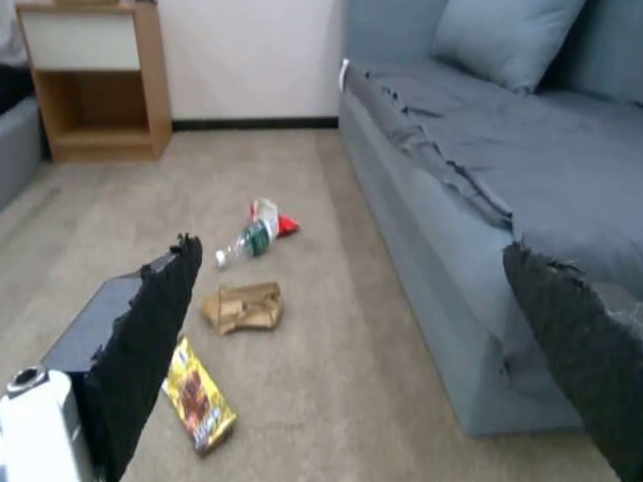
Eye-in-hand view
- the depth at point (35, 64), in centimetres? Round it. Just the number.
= 135
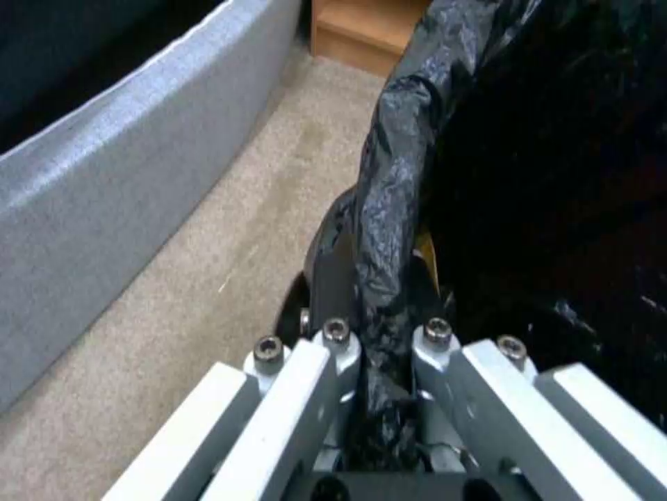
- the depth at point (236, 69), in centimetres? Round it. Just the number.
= 50
